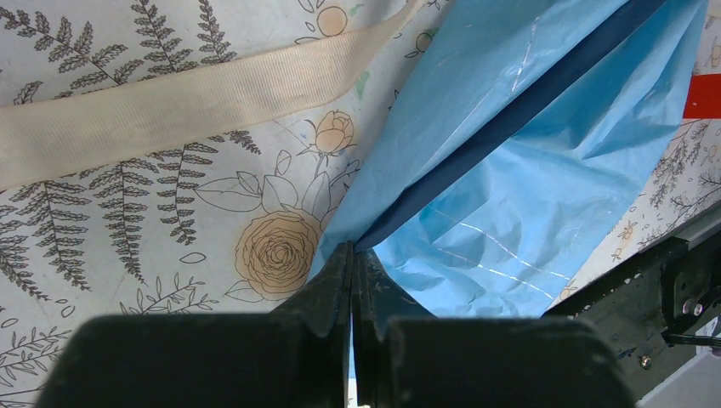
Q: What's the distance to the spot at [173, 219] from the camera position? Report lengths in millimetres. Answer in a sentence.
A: The distance from the camera to the spot at [173, 219] is 140 millimetres.
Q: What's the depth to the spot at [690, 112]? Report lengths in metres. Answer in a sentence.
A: The spot at [690, 112] lies at roughly 0.222 metres from the camera.
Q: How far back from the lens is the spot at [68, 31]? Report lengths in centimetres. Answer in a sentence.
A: Seen from the camera, the spot at [68, 31] lies at a depth of 11.6 centimetres.
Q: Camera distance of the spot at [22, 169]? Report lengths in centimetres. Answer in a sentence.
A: The distance from the camera to the spot at [22, 169] is 11.9 centimetres.
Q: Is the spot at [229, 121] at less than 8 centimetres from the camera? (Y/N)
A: N
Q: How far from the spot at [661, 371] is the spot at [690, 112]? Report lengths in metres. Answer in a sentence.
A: The distance of the spot at [690, 112] from the spot at [661, 371] is about 0.212 metres.
